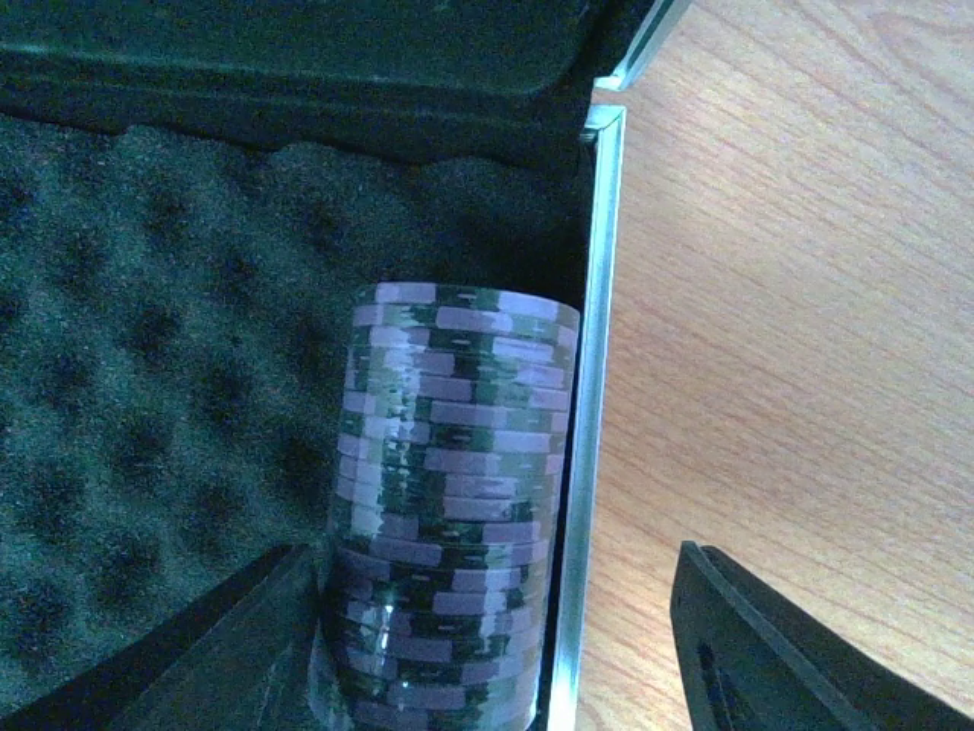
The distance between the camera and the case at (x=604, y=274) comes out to 10.5 cm.
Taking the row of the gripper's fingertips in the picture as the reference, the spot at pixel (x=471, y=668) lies below it.
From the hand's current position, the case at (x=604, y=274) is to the right.
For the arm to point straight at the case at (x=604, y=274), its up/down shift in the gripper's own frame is 4.1 cm up.
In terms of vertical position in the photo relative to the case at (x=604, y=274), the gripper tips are further down.
